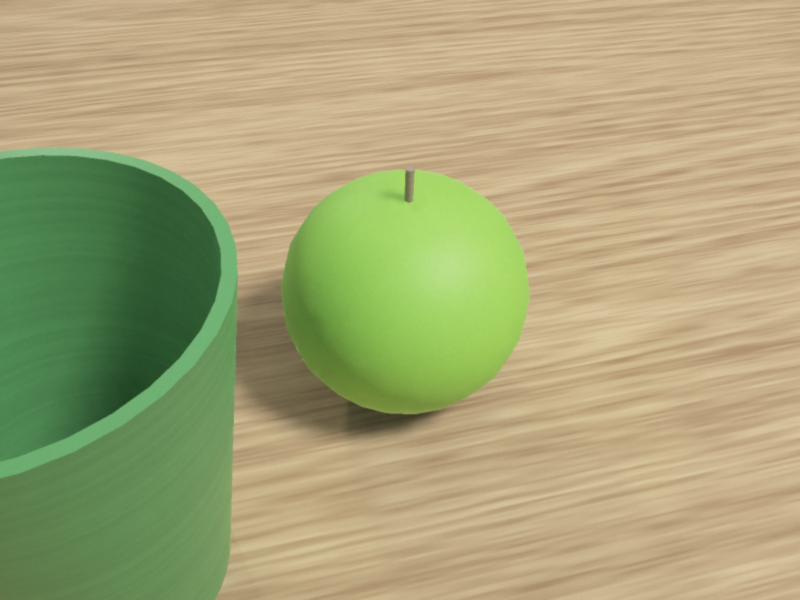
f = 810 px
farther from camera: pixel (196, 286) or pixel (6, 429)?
The more distant is pixel (6, 429).
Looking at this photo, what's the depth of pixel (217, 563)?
The camera is 0.196 metres from pixel (217, 563).
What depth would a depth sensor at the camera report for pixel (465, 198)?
Maybe 0.225 metres.
